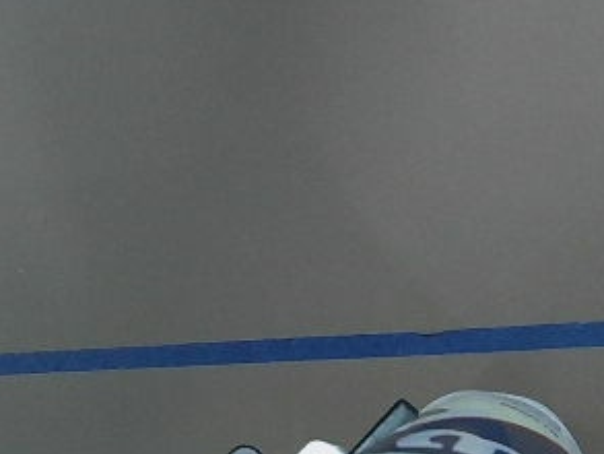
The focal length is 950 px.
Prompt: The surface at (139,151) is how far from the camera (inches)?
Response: About 17 inches

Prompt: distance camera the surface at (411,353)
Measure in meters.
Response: About 0.40 meters

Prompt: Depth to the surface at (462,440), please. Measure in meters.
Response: About 0.22 meters

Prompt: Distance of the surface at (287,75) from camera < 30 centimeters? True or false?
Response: False

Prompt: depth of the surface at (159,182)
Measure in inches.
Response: About 17 inches

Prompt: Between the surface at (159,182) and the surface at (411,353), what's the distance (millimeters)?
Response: About 135 millimeters

